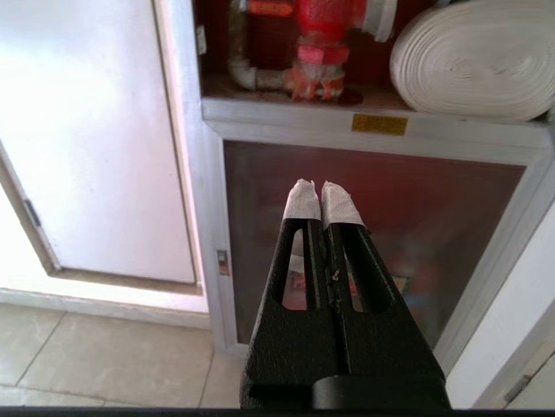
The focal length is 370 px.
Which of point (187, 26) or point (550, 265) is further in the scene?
point (550, 265)

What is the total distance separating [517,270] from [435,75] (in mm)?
469

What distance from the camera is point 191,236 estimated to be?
46.95 inches

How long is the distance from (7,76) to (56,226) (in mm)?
497

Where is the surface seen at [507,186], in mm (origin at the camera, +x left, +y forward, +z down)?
(-425, 679, -41)

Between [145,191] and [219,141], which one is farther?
[145,191]

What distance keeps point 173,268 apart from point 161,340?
308 millimetres

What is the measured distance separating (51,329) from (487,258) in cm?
147.7

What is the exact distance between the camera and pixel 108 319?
57.22 inches

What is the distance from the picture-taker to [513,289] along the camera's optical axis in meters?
0.804

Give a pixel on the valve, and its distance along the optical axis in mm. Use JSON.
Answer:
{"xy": [323, 34], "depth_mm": 617}

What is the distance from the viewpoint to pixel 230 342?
1.131m

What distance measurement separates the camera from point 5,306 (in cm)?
147.5

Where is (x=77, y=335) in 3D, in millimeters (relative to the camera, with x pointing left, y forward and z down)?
(745, 1395, 471)

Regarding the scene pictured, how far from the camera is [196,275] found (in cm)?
130.7

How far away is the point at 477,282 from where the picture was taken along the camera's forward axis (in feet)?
2.772

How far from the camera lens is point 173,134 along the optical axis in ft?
3.194

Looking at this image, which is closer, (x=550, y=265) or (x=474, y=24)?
(x=474, y=24)
